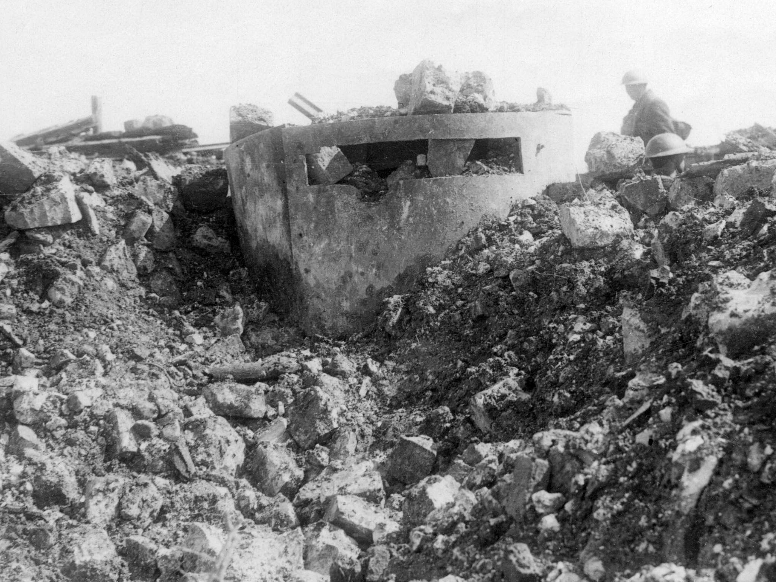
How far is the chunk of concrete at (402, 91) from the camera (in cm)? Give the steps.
Opposite edges: (404, 73), (399, 108)
Real span ≈ 27.4 cm
Span in pixels = √((404 - 399)² + (108 - 73)²) = 35 px
Focal length ≈ 910 px
Distance from the camera = focal length × real span / span in pixels = 910 × 27.4 / 35 = 712.4 cm
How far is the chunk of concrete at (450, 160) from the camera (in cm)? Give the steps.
Opposite edges: (426, 153), (470, 153)
Real span ≈ 31.3 cm
Span in pixels = 470 - 426 = 44 px
Distance from the camera = focal length × real span / span in pixels = 910 × 31.3 / 44 = 647.3 cm
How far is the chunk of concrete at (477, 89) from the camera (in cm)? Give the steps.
Opposite edges: (475, 70), (475, 112)
Real span ≈ 31.6 cm
Span in pixels = 112 - 70 = 42 px
Distance from the camera = focal length × real span / span in pixels = 910 × 31.6 / 42 = 684.7 cm
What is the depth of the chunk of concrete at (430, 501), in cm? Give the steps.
Opposite edges: (402, 524), (459, 483)
Real span ≈ 34.9 cm
Span in pixels = √((459 - 402)² + (524 - 483)²) = 70 px
Distance from the camera = focal length × real span / span in pixels = 910 × 34.9 / 70 = 453.7 cm
